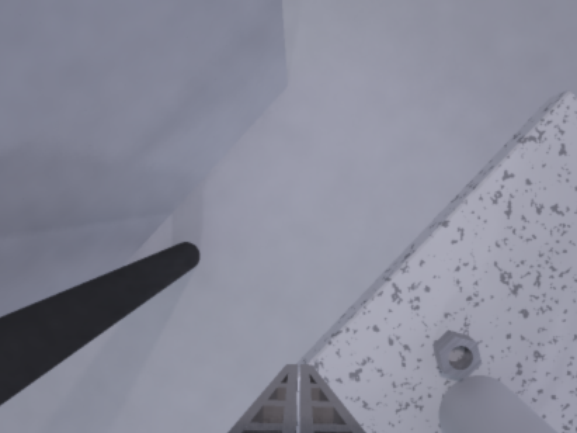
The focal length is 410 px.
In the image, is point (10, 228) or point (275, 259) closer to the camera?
point (10, 228)

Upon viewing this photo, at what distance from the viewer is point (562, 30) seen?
1.240 m

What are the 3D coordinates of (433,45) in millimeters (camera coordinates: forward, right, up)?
(1250, 445, 523)

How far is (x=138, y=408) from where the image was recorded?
132.5cm

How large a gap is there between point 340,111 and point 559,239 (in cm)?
99.0

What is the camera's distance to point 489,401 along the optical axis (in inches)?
12.03

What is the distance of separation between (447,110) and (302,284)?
707mm

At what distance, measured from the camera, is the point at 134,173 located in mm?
765

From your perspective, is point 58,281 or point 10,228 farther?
point 58,281

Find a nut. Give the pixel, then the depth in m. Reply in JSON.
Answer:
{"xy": [462, 363], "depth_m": 0.338}

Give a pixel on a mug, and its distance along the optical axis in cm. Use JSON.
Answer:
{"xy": [497, 428], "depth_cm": 27.6}

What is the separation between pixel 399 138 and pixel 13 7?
3.629ft

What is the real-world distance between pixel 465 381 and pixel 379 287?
108 mm

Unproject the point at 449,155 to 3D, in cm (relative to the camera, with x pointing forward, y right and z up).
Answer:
(126.6, 50.6, 19.1)

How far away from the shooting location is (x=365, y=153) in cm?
127.0

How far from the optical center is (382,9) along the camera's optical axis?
124.7cm

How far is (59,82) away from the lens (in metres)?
0.412

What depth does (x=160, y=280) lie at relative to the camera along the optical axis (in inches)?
36.11

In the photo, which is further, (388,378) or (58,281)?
(58,281)
